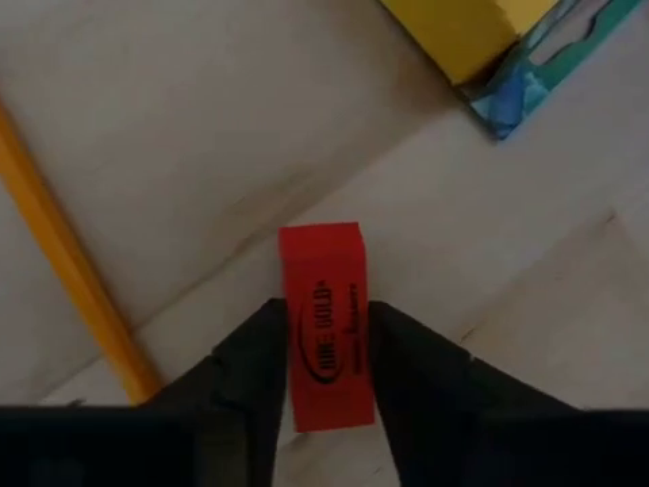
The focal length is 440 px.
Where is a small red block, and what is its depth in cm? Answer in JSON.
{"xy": [326, 325], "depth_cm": 9.2}
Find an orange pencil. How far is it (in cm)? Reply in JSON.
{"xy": [45, 222], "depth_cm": 9.4}
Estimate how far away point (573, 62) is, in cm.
10.5
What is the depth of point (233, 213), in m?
0.100
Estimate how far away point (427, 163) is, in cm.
10.3
